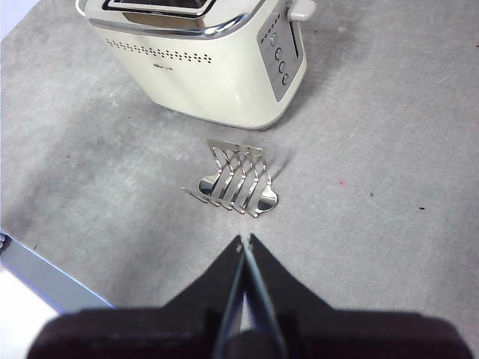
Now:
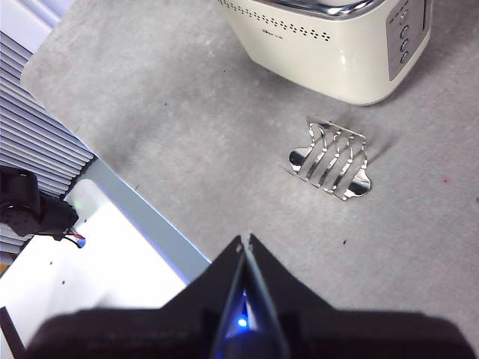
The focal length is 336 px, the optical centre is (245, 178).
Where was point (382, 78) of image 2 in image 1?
[270, 98]
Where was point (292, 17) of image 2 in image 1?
[174, 44]
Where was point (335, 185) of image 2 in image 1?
[246, 204]
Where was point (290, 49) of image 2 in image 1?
[182, 80]
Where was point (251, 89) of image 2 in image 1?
[157, 130]
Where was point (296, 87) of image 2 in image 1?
[200, 122]
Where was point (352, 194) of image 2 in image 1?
[262, 210]
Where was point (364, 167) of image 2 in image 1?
[269, 183]
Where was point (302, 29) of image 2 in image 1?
[186, 55]
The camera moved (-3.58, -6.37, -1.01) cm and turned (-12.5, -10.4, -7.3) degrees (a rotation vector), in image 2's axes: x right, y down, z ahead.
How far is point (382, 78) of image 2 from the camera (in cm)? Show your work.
In image 1: (270, 98)
Lens distortion: small
Corrected for the turn = (270, 98) rotated by (12.5, 10.4, 7.3) degrees = (354, 19)
Shift in y = 19 − 78 = -59 px
Pixels from centre = 19 − 178 = -159 px
Depth = (focal length × move down − pixels from centre × move ahead) ÷ shift = (336 × (-6.37) − (-159) × (-1.01)) ÷ (-59) = (-2140.32 − 160.59) ÷ (-59) = -2300.91 ÷ (-59) = 39.0 cm
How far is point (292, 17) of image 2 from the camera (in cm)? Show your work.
In image 1: (174, 44)
Lens distortion: small
Corrected for the turn = (174, 44) rotated by (12.5, 10.4, 7.3) degrees = (256, -52)
Shift in y = -52 − 17 = -69 px
Pixels from centre = -52 − 178 = -230 px
Depth = (focal length × move down − pixels from centre × move ahead) ÷ shift = (336 × (-6.37) − (-230) × (-1.01)) ÷ (-69) = (-2140.32 − 232.3) ÷ (-69) = -2372.62 ÷ (-69) = 34.4 cm
